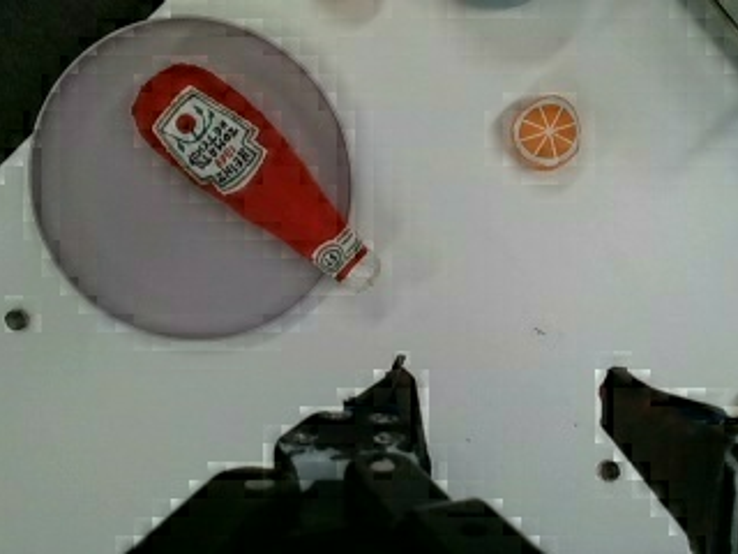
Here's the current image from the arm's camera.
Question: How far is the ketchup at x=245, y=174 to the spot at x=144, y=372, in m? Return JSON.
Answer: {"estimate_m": 0.178}

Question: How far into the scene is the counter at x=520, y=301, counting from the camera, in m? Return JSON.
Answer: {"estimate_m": 0.561}

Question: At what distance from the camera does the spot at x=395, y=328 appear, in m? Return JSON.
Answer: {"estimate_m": 0.557}

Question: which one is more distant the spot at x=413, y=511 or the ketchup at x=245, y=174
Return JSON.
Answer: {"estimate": "ketchup at x=245, y=174"}

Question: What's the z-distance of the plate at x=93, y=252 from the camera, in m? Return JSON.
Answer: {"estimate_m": 0.522}

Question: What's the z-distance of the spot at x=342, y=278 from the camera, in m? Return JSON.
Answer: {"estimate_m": 0.541}

